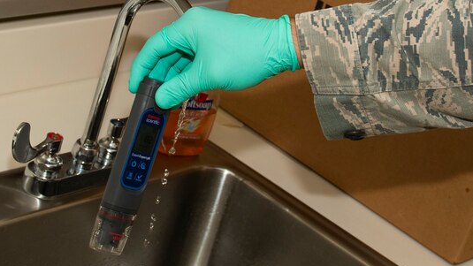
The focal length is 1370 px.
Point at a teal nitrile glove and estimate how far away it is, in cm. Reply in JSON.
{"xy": [213, 55], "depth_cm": 128.0}
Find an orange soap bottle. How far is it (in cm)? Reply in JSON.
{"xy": [190, 125], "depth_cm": 152.0}
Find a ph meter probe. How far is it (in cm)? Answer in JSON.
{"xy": [130, 171], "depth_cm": 130.9}
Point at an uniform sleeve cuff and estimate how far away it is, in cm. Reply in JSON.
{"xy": [334, 71], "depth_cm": 127.7}
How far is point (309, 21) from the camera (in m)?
1.270
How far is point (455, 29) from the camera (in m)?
1.234
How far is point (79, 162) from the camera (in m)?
1.426
